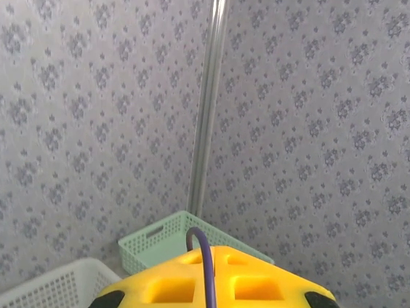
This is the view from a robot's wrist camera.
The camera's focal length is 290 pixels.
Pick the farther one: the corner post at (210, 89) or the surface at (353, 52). The corner post at (210, 89)
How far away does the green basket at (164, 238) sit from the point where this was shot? 87.1 centimeters
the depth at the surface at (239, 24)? 83.8 centimeters
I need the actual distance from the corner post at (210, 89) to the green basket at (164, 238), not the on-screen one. 48.9 centimeters
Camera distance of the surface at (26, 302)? 54.8 centimeters
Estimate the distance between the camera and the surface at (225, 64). 89.3 centimeters
